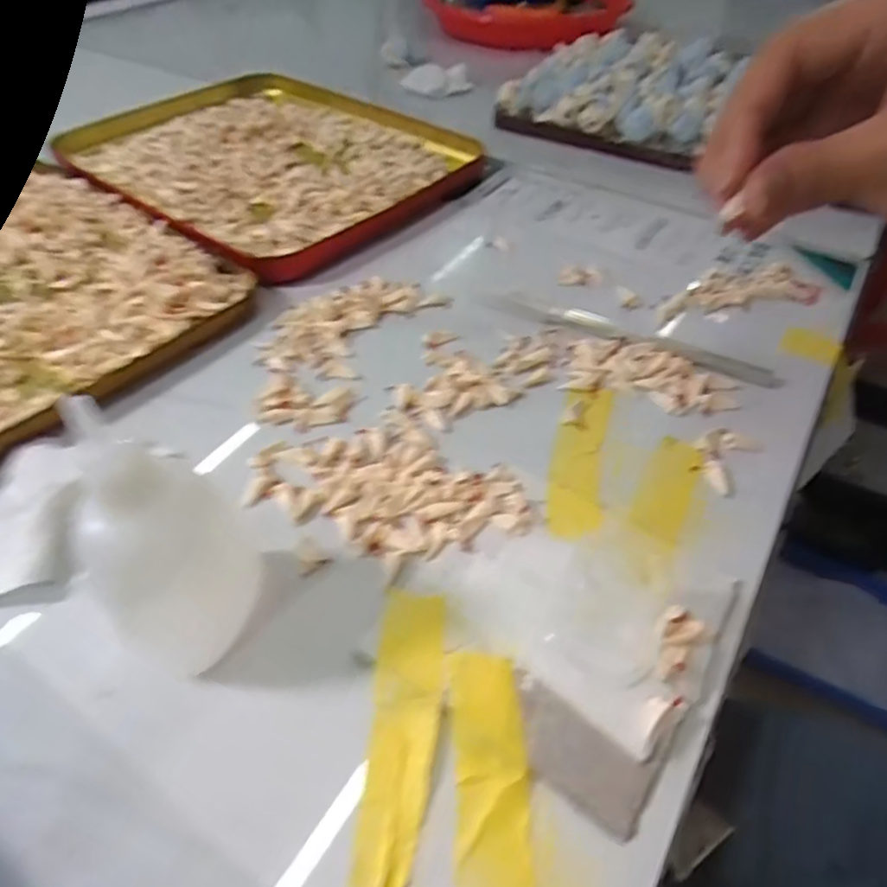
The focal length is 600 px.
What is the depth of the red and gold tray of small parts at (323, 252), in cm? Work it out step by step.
Opposite edges: (51, 143), (483, 172)
Physical size ~ 30.1 cm
Apparent size = sqrt((483 - 51)**2 + (172 - 143)**2) = 433 px
Depth = focal length * physical size / apparent size = 600 * 30.1 / 433 = 41.7 cm
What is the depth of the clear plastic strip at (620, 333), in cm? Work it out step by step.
Opposite edges: (488, 295), (780, 381)
Physical size ~ 14.7 cm
Apparent size = sqrt((780 - 488)**2 + (381 - 295)**2) = 304 px
Depth = focal length * physical size / apparent size = 600 * 14.7 / 304 = 29.0 cm
